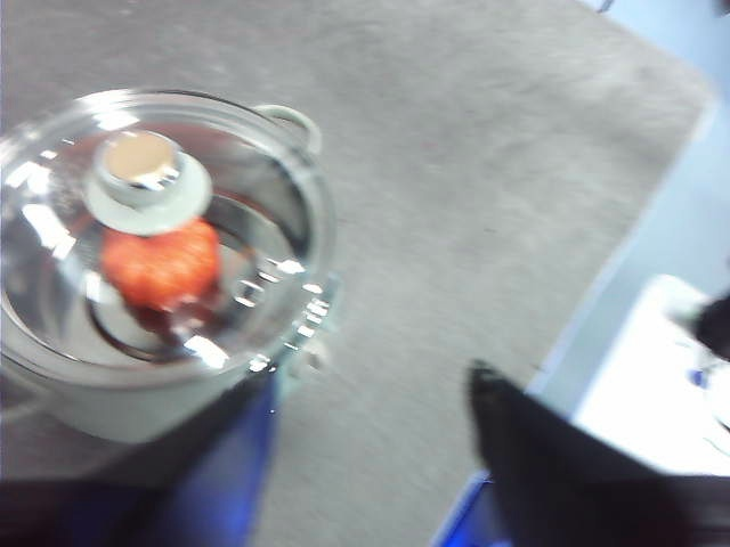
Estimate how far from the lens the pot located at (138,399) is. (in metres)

0.308

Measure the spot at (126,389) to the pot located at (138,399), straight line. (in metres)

0.016

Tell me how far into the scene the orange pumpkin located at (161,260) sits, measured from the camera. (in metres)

0.368

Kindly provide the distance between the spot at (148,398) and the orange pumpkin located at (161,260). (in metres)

0.104

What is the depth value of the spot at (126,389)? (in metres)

0.294

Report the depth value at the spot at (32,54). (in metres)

0.593

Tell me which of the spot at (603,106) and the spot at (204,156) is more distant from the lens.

spot at (603,106)

